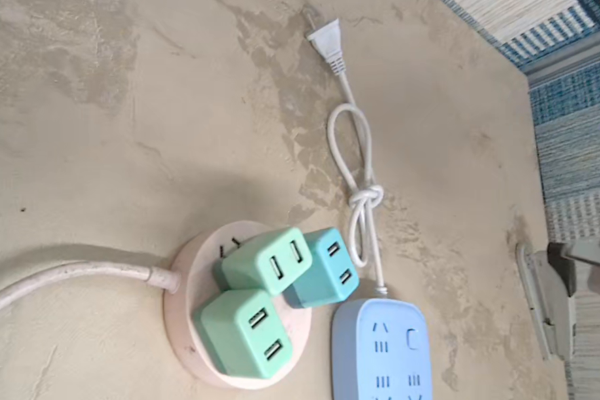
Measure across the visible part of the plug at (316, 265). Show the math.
Physical size ≈ 4.4 cm
Edge pixels: (310, 232), (325, 304)
Size in pixels = √((325 − 310)² + (304 − 232)²) = 74 px
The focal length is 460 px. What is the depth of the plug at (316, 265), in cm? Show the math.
Depth = focal length × physical size ÷ size in pixels = 460 × 4.4 ÷ 74 = 27.4 cm
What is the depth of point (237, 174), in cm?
33.9
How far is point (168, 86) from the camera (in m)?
0.315
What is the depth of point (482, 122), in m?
0.634
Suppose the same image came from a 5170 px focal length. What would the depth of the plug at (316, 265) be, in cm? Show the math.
Depth = focal length × physical size ÷ size in pixels = 5170 × 4.4 ÷ 74 = 307.4 cm
